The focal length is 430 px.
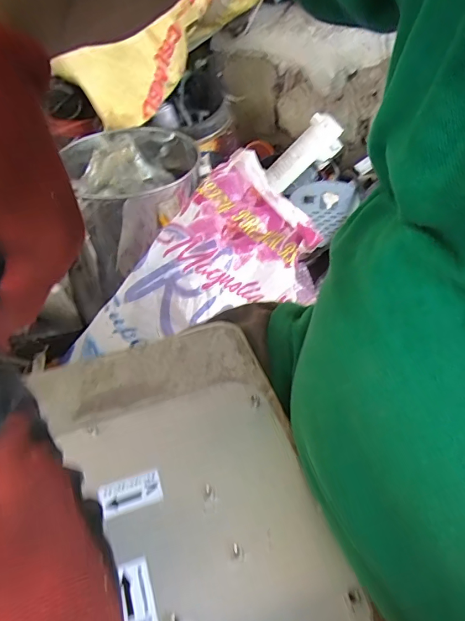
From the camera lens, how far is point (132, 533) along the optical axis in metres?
0.254

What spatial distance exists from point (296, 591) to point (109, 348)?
538 mm

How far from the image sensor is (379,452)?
0.659 feet

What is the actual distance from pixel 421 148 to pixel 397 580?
19.2cm

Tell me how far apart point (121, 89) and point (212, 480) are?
85.0 centimetres

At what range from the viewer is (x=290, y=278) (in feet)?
2.444

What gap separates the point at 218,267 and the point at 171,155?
16.30 inches

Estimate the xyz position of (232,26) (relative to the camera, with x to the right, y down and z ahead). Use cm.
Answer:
(0.0, -72.7, 108.3)

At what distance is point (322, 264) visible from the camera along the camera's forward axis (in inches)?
43.22

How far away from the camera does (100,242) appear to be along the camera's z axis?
42.15 inches

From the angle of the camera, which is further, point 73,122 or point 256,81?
point 256,81

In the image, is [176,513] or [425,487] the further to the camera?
[176,513]

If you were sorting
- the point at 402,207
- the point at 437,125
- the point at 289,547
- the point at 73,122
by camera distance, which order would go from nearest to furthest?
the point at 437,125 < the point at 402,207 < the point at 289,547 < the point at 73,122

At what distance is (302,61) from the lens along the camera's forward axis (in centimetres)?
109.9

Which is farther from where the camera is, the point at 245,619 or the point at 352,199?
the point at 352,199

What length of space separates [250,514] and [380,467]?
10.2 centimetres

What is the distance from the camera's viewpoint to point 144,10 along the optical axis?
0.785ft

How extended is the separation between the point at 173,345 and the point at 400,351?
7.88 inches

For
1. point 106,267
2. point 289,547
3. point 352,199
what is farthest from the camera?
point 106,267

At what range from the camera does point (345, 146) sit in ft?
3.849

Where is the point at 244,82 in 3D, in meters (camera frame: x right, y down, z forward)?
(0.034, -0.638, 1.185)

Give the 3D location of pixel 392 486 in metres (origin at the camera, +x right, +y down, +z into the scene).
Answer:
(0.072, 0.080, 0.194)

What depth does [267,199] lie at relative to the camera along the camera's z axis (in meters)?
0.631
